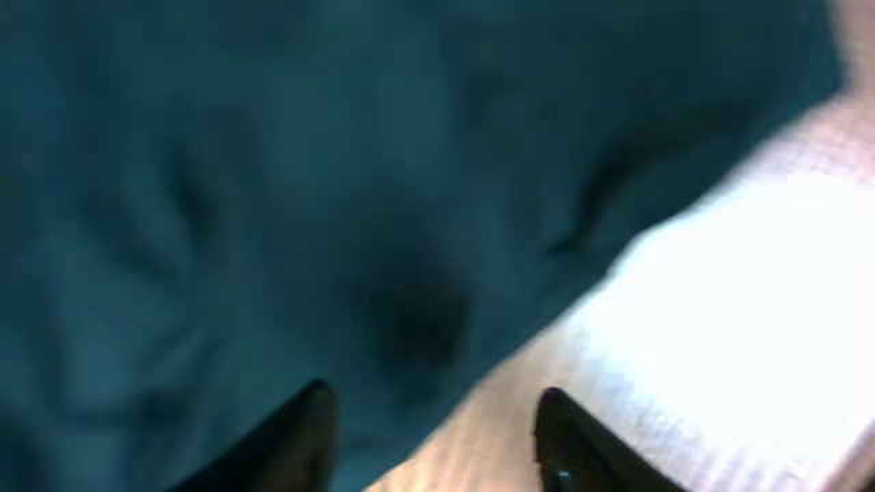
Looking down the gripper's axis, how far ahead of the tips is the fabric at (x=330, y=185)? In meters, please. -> 0.071 m.
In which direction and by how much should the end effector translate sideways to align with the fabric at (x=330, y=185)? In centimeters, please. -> Left by 3.6 cm.
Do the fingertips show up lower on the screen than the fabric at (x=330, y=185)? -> Yes.
